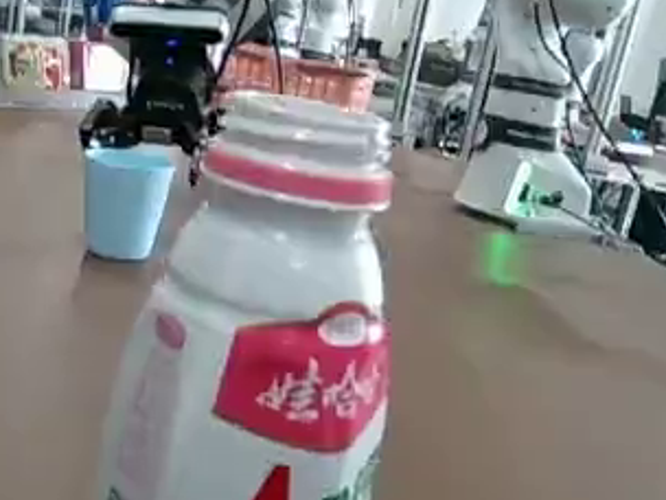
the bottle seen at x=237, y=452 depth ... 171 millimetres
range to point x=14, y=286 ... 596 millimetres
further back: point x=568, y=93 or point x=443, y=373 ... point x=568, y=93
point x=193, y=231 distance from viewpoint ... 177 millimetres
point x=47, y=444 observed depth ... 401 millimetres
sensor-to-point x=47, y=62 distance ... 1441 millimetres
